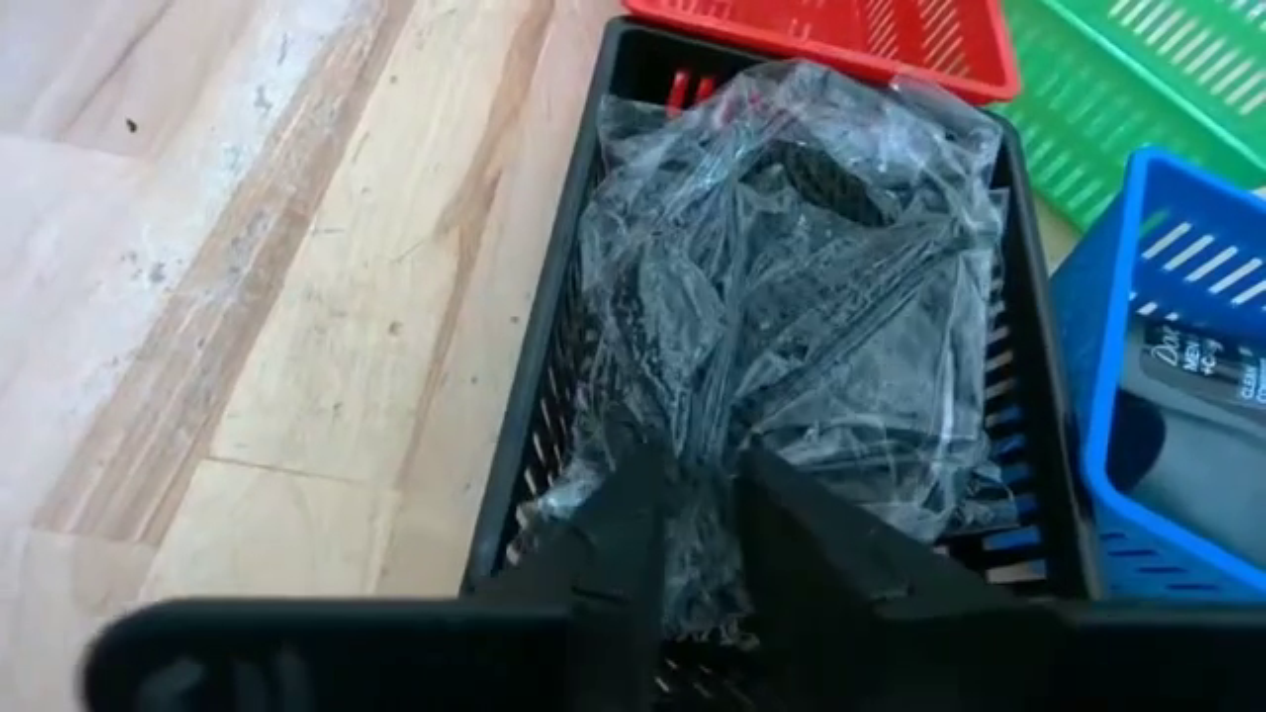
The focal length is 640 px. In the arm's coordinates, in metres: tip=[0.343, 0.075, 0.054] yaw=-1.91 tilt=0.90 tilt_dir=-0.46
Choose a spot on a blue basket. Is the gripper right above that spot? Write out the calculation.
Blue basket: pixel (1168, 260)
Going straight down, the gripper lands at: (696, 472)
Gap right in the picture ≈ 0.147 m
Gap up in the picture ≈ 0.078 m
Picture right, in the arm's axes = (cos(yaw), sin(yaw)) = (cos(-1.91), sin(-1.91)) = (-0.333, -0.943)
Picture up, in the arm's axes = (-sin(yaw), cos(yaw)) = (0.943, -0.333)
Move = gap right * picture right + gap up * picture up = 0.147 * (-0.333, -0.943) + 0.078 * (0.943, -0.333) = (0.025, -0.165) m
Goal = tip + move = (0.343, 0.075) + (0.025, -0.165) = (0.368, -0.090) m
Distance to move = sqrt(0.025^2 + (-0.165)^2) = 0.167 m
Lined up (within 0.02 m)? 0.167 >= 0.02, so no
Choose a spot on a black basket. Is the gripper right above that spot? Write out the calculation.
Black basket: pixel (657, 62)
Going straight down, the gripper lands at: (696, 472)
Gap right in the picture ≈ -0.005 m
Gap up in the picture ≈ 0.113 m
Picture right, in the arm's axes = (cos(yaw), sin(yaw)) = (cos(-1.91), sin(-1.91)) = (-0.333, -0.943)
Picture up, in the arm's axes = (-sin(yaw), cos(yaw)) = (0.943, -0.333)
Move = gap right * picture right + gap up * picture up = -0.005 * (-0.333, -0.943) + 0.113 * (0.943, -0.333) = (0.108, -0.033) m
Goal = tip + move = (0.343, 0.075) + (0.108, -0.033) = (0.451, 0.042) m
Distance to move = sqrt(0.108^2 + (-0.033)^2) = 0.113 m
Lined up (within 0.02 m)? 0.113 >= 0.02, so no
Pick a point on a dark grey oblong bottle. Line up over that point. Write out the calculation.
Dark grey oblong bottle: pixel (1189, 418)
Going straight down, the gripper lands at: (696, 472)
Gap right in the picture ≈ 0.132 m
Gap up in the picture ≈ 0.029 m
Picture right, in the arm's axes = (cos(yaw), sin(yaw)) = (cos(-1.91), sin(-1.91)) = (-0.333, -0.943)
Picture up, in the arm's axes = (-sin(yaw), cos(yaw)) = (0.943, -0.333)
Move = gap right * picture right + gap up * picture up = 0.132 * (-0.333, -0.943) + 0.029 * (0.943, -0.333) = (-0.017, -0.134) m
Goal = tip + move = (0.343, 0.075) + (-0.017, -0.134) = (0.326, -0.059) m
Distance to move = sqrt((-0.017)^2 + (-0.134)^2) = 0.135 m
Lined up before moving (within 0.02 m)? 0.135 >= 0.02, so no
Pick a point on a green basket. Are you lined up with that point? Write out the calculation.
Green basket: pixel (1140, 68)
Going straight down, the gripper lands at: (696, 472)
Gap right in the picture ≈ 0.136 m
Gap up in the picture ≈ 0.128 m
Picture right, in the arm's axes = (cos(yaw), sin(yaw)) = (cos(-1.91), sin(-1.91)) = (-0.333, -0.943)
Picture up, in the arm's axes = (-sin(yaw), cos(yaw)) = (0.943, -0.333)
Move = gap right * picture right + gap up * picture up = 0.136 * (-0.333, -0.943) + 0.128 * (0.943, -0.333) = (0.075, -0.171) m
Goal = tip + move = (0.343, 0.075) + (0.075, -0.171) = (0.418, -0.096) m
Distance to move = sqrt(0.075^2 + (-0.171)^2) = 0.187 m
Lined up (within 0.02 m)? 0.187 >= 0.02, so no
